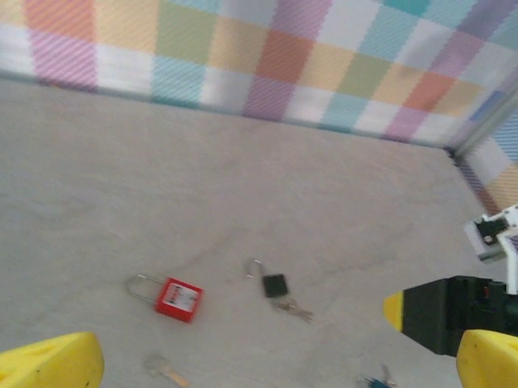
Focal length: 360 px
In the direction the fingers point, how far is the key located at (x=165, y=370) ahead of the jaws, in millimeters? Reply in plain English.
Measured along the approach axis, the fingertips are short of the key located at (x=165, y=370) by 198 mm.
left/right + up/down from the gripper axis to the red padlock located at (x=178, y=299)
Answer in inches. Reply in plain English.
In the tool frame, pointing the fingers straight at the red padlock located at (x=178, y=299) calls for a shift of 4 in left and 8 in down.
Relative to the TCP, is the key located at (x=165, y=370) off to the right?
No
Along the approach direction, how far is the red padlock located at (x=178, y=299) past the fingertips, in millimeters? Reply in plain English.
The along-axis distance from the fingertips to the red padlock located at (x=178, y=299) works out to 258 mm.
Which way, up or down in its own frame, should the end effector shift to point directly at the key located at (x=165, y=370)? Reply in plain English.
In the gripper frame, the vertical direction toward the key located at (x=165, y=370) is down.
